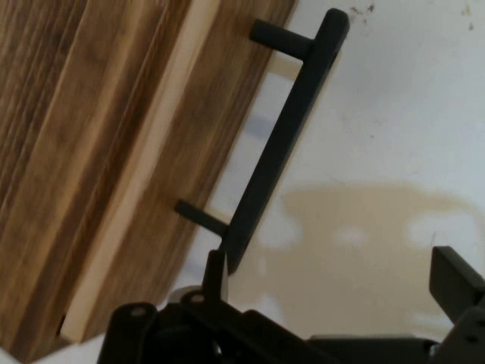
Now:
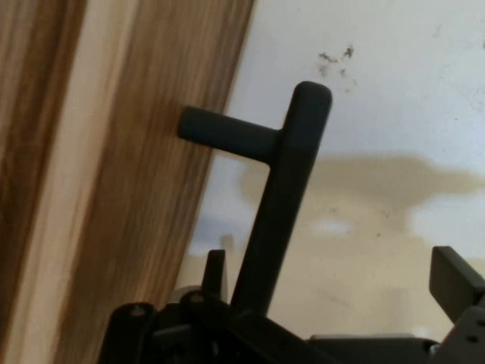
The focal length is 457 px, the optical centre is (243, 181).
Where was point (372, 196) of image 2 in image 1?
[372, 109]
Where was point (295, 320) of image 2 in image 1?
[305, 190]
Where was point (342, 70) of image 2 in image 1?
[365, 20]
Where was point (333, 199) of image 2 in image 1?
[344, 109]
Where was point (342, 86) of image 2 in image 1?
[363, 31]
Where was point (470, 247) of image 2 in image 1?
[433, 149]
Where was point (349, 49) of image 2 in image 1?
[371, 6]
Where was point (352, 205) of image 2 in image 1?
[357, 115]
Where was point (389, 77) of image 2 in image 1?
[396, 28]
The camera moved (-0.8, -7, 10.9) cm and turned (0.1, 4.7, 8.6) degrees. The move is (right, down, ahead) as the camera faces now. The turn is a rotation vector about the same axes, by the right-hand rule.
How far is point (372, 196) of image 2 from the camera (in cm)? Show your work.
In image 1: (372, 109)
Lens distortion: small
With the camera's turn undone = (372, 109) rotated by (-0.1, -4.7, -8.6) degrees = (321, 96)
Parallax in y = 96 - 196 = -100 px
Pixels from centre = 96 - 181 = -85 px
Depth = (focal length * move down - pixels from centre * move ahead) / parallax = (457 * (-7) - (-85) * 10.9) / (-100) = (-3199 - (-926.5)) / (-100) = -2272.5 / (-100) = 22.7 cm
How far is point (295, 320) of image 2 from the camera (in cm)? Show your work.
In image 1: (305, 190)
Lens distortion: small
With the camera's turn undone = (305, 190) rotated by (-0.1, -4.7, -8.6) degrees = (268, 184)
Parallax in y = 184 - 320 = -136 px
Pixels from centre = 184 - 181 = 3 px
Depth = (focal length * move down - pixels from centre * move ahead) / parallax = (457 * (-7) - 3 * 10.9) / (-136) = (-3199 - 32.7) / (-136) = -3231.7 / (-136) = 23.8 cm
